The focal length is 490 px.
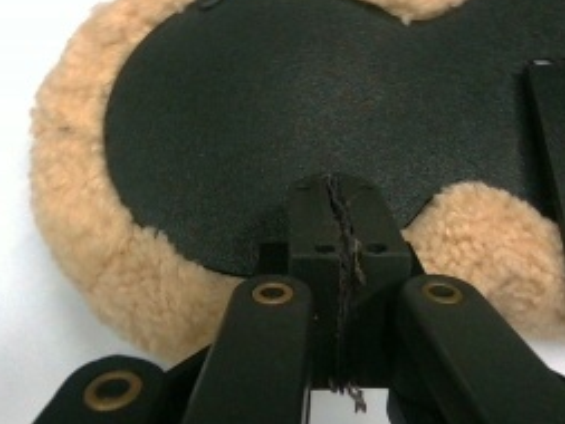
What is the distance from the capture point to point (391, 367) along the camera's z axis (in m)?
0.081

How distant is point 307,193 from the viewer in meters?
0.102

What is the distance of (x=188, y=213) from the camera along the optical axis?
0.130 meters

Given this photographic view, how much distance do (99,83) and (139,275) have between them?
70 mm

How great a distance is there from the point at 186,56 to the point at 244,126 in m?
0.037

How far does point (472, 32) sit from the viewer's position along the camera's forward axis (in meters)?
0.153

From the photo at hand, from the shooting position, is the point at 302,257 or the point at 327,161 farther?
the point at 327,161

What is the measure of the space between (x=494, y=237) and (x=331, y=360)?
0.055 meters

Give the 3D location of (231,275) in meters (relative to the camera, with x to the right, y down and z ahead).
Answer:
(-0.013, 0.016, 0.122)

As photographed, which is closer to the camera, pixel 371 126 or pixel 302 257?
pixel 302 257

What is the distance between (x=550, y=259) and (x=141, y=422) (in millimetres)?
96

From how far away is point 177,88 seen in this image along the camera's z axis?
15.3 centimetres

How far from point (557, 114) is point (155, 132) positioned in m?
0.114

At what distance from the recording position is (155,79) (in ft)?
0.513

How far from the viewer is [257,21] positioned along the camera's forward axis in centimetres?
16.2

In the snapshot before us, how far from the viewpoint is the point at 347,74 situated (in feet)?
0.491

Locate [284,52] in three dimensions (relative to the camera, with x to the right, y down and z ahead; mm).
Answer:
(1, -51, 155)

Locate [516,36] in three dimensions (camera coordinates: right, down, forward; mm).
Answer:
(74, -55, 151)

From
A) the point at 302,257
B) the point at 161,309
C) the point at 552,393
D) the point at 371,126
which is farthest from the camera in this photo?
the point at 371,126

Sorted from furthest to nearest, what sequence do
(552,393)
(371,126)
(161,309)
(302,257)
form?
(371,126) → (161,309) → (302,257) → (552,393)

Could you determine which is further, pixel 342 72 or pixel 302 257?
pixel 342 72

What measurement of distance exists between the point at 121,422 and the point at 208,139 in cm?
9.8

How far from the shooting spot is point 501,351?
6.1 cm
